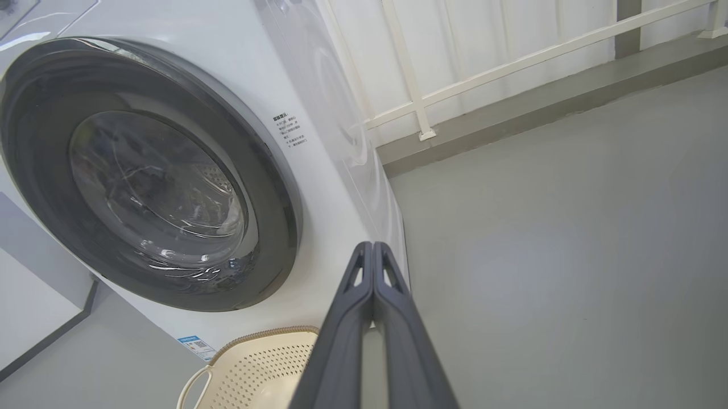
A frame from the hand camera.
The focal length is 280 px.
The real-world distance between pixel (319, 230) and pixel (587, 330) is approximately 45.2 cm.
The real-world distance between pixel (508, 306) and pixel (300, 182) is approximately 44.0 cm.
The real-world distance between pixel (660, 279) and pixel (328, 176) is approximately 57.1 cm.
